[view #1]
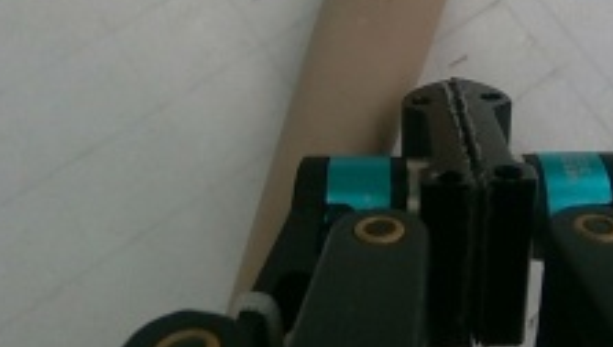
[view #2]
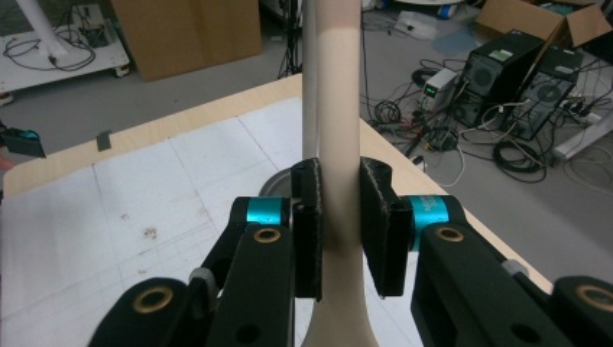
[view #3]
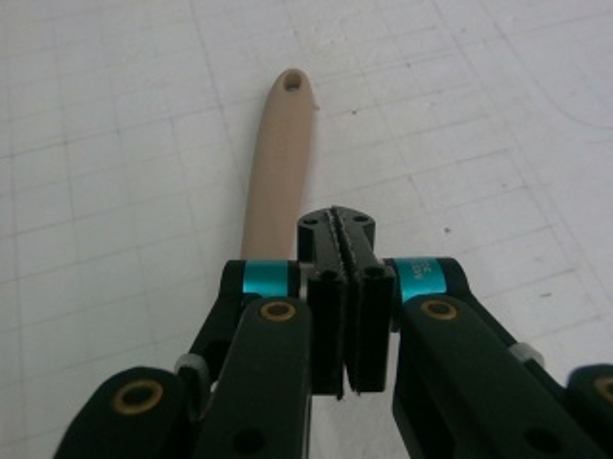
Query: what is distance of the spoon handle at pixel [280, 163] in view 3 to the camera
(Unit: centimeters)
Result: The spoon handle at pixel [280, 163] in view 3 sits about 17.2cm away.
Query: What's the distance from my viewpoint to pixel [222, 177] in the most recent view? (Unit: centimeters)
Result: Close to 17.8cm.
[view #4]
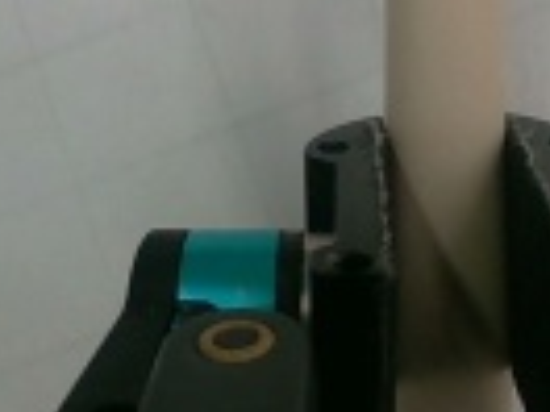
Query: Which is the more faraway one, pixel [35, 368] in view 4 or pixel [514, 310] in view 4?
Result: Pixel [35, 368] in view 4 is more distant.
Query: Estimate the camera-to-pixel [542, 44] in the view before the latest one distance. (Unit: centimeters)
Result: That's 21.7cm.
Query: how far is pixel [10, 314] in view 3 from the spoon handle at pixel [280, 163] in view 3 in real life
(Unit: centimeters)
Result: It comes to 11.9cm.
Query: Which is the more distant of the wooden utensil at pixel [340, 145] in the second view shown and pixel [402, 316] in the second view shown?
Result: The farther one is pixel [402, 316] in the second view shown.
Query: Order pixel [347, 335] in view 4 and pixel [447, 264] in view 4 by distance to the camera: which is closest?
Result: pixel [347, 335] in view 4
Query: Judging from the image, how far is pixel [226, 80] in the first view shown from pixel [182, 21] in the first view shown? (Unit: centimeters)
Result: Close to 1.6cm.
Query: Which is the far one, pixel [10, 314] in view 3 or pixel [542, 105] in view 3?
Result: That would be pixel [542, 105] in view 3.
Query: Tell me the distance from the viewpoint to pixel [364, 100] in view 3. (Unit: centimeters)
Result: Depth: 19.8cm.
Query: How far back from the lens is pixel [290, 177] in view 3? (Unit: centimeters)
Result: It's about 17.1cm away.
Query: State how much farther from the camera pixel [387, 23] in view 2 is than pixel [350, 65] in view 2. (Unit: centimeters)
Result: Around 234.1cm, I think.
